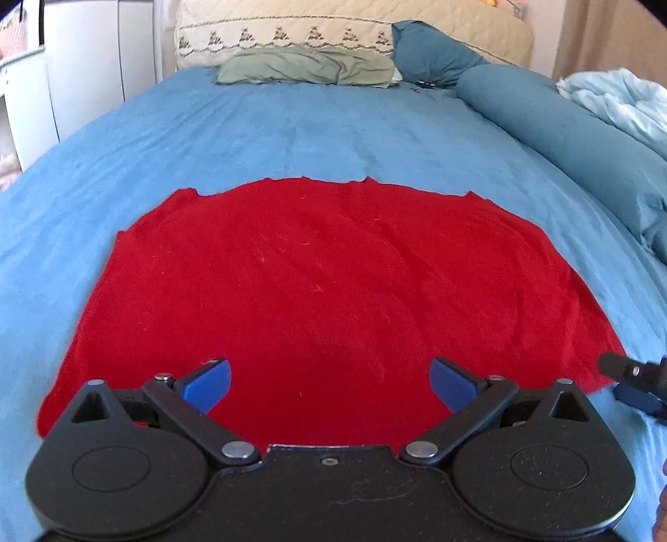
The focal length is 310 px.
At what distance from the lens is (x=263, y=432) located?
0.15 m

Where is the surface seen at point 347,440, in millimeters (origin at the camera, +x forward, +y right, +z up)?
(150, 10, -79)

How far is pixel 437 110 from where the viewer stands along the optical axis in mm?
704

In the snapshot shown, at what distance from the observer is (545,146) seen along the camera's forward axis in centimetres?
53.3

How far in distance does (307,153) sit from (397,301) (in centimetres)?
28.7

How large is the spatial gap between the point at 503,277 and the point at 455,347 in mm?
101

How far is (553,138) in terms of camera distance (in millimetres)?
502

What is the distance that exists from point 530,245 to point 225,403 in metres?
0.32

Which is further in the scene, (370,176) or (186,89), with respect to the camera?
(186,89)

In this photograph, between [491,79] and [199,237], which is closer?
[199,237]

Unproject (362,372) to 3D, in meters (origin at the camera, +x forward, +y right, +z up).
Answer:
(0.177, 0.019, -0.048)

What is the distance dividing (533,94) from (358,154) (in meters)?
0.60

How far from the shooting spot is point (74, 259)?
0.735ft

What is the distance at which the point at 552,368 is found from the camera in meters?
0.18

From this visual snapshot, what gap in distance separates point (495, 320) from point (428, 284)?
0.196 ft

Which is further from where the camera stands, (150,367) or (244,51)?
(244,51)

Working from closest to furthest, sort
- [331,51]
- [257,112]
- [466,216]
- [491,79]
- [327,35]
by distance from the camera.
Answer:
[466,216]
[257,112]
[491,79]
[331,51]
[327,35]

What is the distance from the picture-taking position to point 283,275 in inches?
8.77

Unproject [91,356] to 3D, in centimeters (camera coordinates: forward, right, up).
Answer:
(16.0, -16.0, -4.4)

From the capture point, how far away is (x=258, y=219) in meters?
0.27

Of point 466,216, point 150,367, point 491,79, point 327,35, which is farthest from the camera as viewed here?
point 327,35

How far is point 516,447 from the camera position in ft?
0.18

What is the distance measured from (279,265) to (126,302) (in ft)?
0.40
